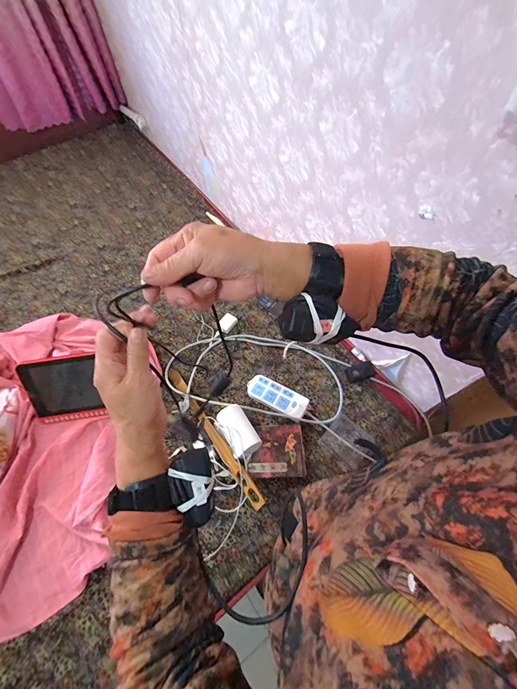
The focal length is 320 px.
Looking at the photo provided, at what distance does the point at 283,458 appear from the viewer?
86.2cm

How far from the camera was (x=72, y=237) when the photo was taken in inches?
51.10

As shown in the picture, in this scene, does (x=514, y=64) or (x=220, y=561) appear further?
(x=220, y=561)

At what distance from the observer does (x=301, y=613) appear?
0.249m

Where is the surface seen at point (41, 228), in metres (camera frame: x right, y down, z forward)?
(-0.908, -0.484, 1.322)

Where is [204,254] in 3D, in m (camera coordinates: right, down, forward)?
(-0.047, -0.079, 0.277)

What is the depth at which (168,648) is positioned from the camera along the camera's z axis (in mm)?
259

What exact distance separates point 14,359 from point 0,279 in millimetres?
420

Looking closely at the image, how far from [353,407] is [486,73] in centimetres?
75.5

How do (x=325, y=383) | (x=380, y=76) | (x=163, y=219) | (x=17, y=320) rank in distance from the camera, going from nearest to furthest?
(x=380, y=76) → (x=325, y=383) → (x=17, y=320) → (x=163, y=219)

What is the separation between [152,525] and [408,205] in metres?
0.681

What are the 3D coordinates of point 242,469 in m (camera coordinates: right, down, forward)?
(-0.040, 0.322, 0.811)

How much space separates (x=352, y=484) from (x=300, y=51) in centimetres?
80.6

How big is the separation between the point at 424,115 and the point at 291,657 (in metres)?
0.710

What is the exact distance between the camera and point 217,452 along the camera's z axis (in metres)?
0.856

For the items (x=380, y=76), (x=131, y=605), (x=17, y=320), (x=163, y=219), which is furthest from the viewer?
(x=163, y=219)

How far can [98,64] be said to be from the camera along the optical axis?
1.458 metres

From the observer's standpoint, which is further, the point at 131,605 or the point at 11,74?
the point at 11,74

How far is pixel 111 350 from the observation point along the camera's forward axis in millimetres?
321

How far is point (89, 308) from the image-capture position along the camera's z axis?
3.802 ft

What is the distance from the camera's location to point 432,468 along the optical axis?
27.4cm

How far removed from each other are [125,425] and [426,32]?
66.3cm
